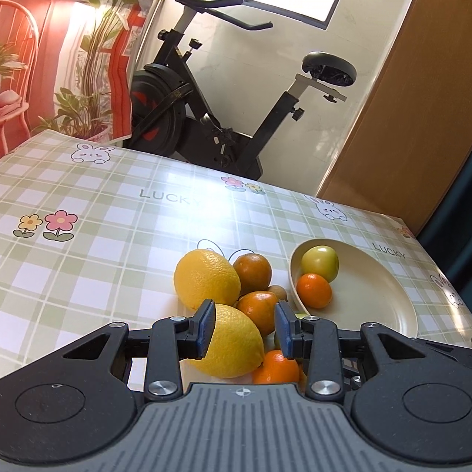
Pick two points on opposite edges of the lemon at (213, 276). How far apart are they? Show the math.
Physical span ≈ 5.5 cm
Edge pixels: (173, 282), (236, 273)
Span in pixels = sqrt((236 - 173)^2 + (282 - 273)^2) = 64 px
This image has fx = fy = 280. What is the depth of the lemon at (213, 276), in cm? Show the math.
Distance from the camera = focal length * physical span / span in pixels = 280 * 5.5 / 64 = 24.1 cm
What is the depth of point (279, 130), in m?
1.289
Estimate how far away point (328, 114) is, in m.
1.192
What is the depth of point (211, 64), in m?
1.188
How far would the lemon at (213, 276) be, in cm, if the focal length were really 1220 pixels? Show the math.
Distance from the camera = focal length * physical span / span in pixels = 1220 * 5.5 / 64 = 104.8 cm
